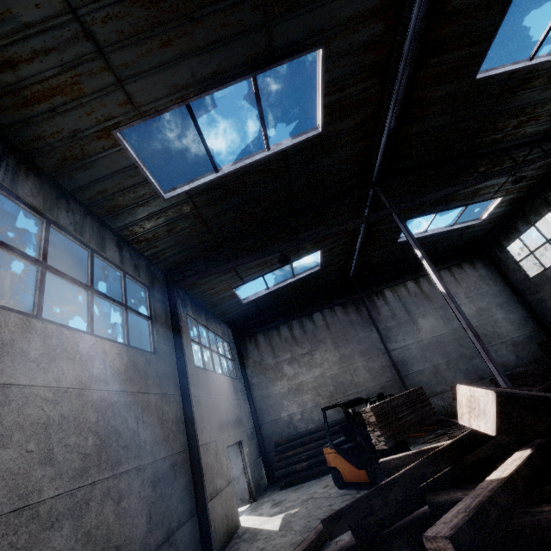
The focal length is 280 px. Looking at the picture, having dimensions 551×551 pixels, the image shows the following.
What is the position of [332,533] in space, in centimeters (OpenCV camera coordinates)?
(77, 348, 371)

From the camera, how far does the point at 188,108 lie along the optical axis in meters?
5.51

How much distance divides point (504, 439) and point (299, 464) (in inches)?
380

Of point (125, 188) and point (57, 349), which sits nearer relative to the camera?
point (57, 349)

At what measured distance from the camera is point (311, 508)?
26.5 ft

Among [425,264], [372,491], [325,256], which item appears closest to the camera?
[372,491]

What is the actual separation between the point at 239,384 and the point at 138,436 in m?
9.25

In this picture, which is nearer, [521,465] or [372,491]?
[521,465]

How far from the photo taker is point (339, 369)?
15.0 m

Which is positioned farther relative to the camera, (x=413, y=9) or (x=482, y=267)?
(x=482, y=267)

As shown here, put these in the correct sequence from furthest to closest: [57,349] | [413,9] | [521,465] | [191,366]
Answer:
[191,366] > [413,9] > [57,349] > [521,465]

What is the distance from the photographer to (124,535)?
432 cm

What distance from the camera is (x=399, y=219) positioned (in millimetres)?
8945

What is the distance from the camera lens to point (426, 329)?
15.2 m

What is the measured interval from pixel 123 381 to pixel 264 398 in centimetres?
1072

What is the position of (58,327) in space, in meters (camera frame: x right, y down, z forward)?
(-3.48, 0.84, 4.43)

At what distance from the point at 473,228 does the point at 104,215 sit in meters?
16.8

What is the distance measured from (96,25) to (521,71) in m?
9.76

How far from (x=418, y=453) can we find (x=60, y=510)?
17.8 ft

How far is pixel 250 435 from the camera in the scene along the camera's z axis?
13.0 meters

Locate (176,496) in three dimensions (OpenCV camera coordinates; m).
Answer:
(-2.13, 4.77, 5.96)

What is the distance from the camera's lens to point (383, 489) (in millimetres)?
3955

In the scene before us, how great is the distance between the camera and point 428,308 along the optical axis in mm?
15672
